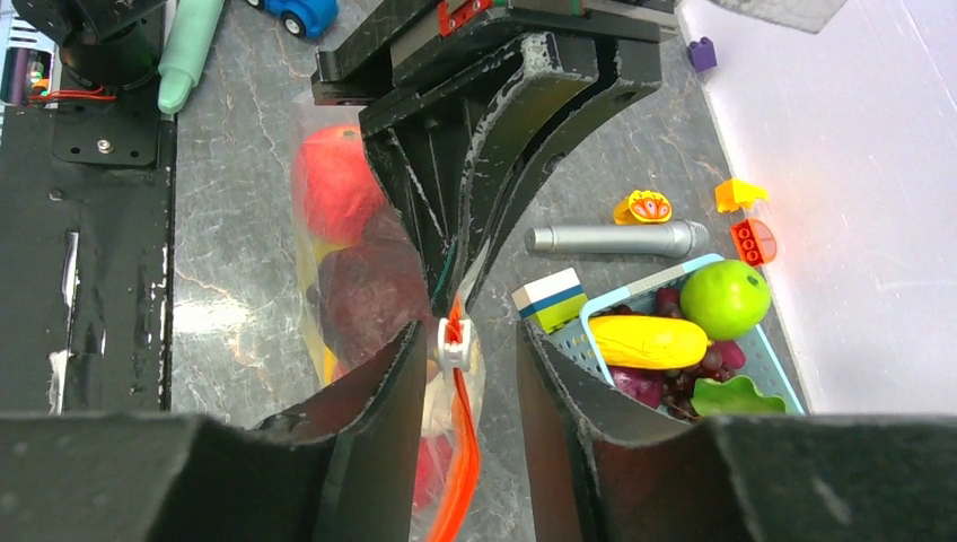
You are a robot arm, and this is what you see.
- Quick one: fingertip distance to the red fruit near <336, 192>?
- About 19 cm
